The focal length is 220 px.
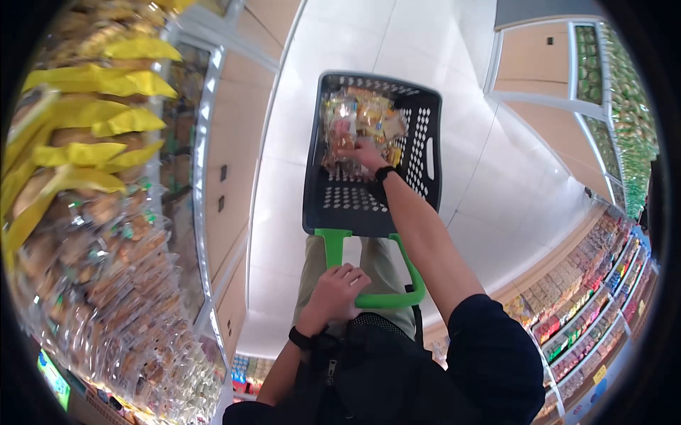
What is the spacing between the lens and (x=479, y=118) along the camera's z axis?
99.2cm

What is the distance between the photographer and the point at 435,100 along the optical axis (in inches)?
21.80

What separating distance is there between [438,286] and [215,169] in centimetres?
61.3

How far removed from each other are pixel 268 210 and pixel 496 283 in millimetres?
2061

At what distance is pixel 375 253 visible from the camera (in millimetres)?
694

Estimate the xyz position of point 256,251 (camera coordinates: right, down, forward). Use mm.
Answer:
(-514, 281, 1398)

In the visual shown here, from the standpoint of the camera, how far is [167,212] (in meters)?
0.391

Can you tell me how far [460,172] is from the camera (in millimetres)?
1125

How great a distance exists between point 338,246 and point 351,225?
21.4 centimetres

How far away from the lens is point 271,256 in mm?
1449

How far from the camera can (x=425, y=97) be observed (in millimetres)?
622

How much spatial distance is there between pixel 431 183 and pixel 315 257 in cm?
44.5

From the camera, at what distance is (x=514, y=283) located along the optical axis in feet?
4.551

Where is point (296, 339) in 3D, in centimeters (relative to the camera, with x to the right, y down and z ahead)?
(-7.3, 25.7, 37.7)

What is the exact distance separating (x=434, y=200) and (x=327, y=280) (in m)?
0.394

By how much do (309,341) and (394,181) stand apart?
37.1cm

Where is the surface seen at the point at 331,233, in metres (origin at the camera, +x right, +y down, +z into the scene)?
(-0.003, 0.061, 0.573)

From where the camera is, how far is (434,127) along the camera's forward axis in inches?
22.90
